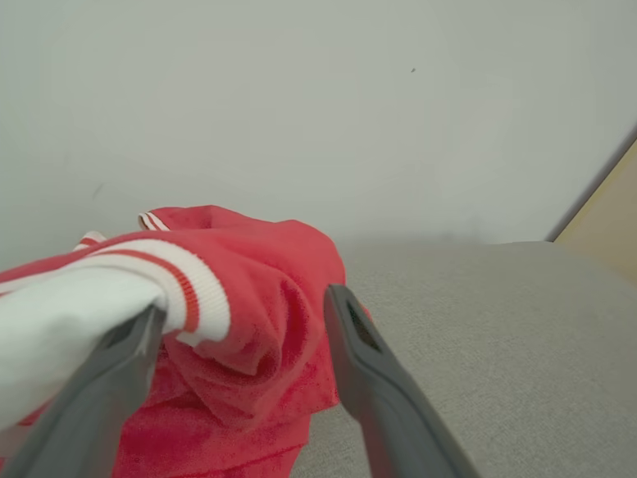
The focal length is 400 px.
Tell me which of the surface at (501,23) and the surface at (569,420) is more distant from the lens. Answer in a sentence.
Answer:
The surface at (501,23) is deeper.
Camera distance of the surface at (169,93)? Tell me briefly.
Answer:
Roughly 14.4 in.
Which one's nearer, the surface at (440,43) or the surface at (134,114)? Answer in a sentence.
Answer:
The surface at (134,114) is nearer.
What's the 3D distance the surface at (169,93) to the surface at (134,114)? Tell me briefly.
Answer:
Roughly 1.5 in.
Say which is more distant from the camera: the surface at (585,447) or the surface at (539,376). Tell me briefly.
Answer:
The surface at (539,376), by depth.
